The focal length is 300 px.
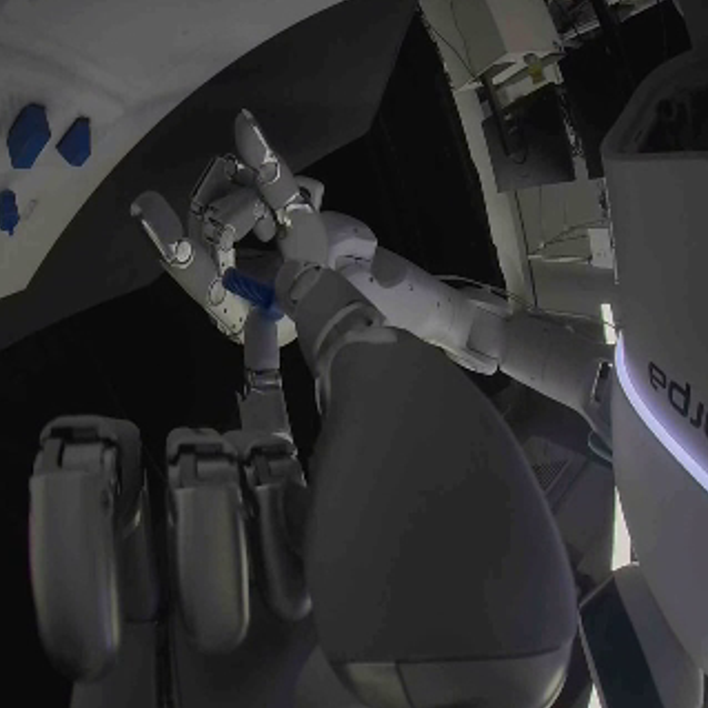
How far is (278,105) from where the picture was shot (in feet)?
0.924

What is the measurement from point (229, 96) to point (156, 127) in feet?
0.223

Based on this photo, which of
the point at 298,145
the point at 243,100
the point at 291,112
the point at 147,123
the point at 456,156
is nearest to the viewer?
the point at 147,123

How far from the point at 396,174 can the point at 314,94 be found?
1.132 meters

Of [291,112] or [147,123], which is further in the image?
[291,112]

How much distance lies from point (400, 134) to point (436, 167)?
20.5 centimetres

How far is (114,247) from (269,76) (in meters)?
0.267

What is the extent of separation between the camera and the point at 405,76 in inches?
46.66

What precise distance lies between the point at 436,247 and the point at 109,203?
1334 mm

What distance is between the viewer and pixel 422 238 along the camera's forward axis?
136.3cm

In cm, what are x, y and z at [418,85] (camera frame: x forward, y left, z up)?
(120.9, -32.3, 102.0)

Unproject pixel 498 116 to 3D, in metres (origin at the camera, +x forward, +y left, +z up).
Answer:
(1.173, -0.684, 0.897)

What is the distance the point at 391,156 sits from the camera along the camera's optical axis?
51.06 inches

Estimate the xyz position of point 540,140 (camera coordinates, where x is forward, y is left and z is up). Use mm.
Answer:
(1129, -867, 801)

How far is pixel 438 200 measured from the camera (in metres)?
1.332

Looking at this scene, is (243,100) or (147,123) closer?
(147,123)

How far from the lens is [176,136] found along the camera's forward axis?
21.1 centimetres

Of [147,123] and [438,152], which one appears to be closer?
[147,123]

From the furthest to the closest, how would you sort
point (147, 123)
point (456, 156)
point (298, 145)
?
point (456, 156)
point (298, 145)
point (147, 123)

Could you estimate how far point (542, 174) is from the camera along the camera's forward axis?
1.186 metres

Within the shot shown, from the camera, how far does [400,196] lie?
134.5cm

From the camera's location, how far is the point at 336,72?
0.910 feet

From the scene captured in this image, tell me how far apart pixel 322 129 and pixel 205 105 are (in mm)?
274
